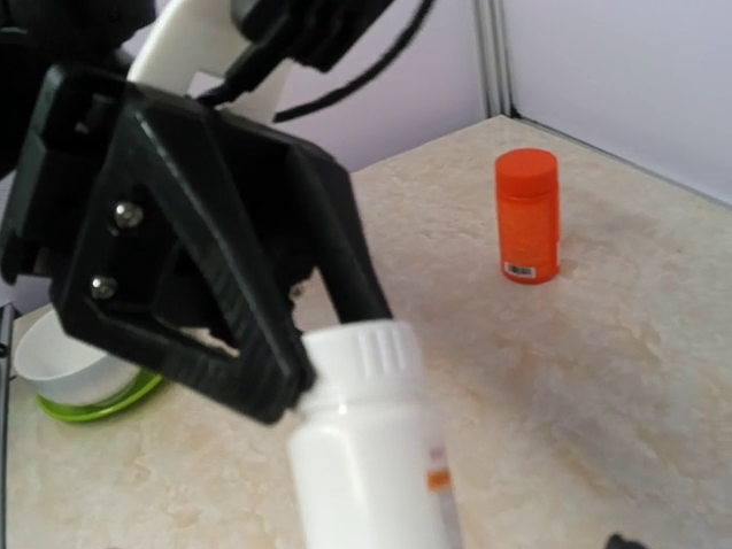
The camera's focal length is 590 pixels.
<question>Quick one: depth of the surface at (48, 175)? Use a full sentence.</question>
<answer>By my estimate, the surface at (48, 175) is 5.5 in from the camera.</answer>
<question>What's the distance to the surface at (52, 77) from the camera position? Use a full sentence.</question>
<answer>The surface at (52, 77) appears at a camera distance of 5.4 in.</answer>
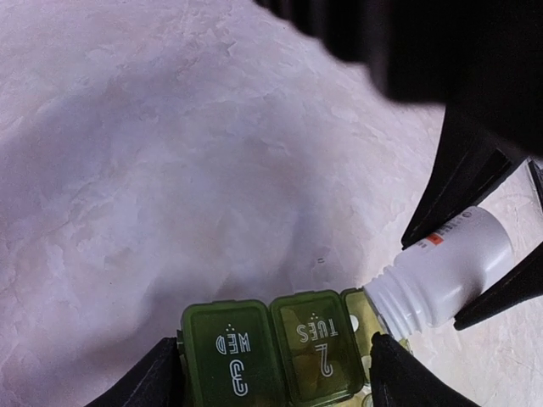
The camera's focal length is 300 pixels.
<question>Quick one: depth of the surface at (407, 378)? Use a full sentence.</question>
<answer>By my estimate, the surface at (407, 378) is 2.5 in from the camera.</answer>
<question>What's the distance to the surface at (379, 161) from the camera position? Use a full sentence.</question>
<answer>The surface at (379, 161) appears at a camera distance of 8.0 in.</answer>
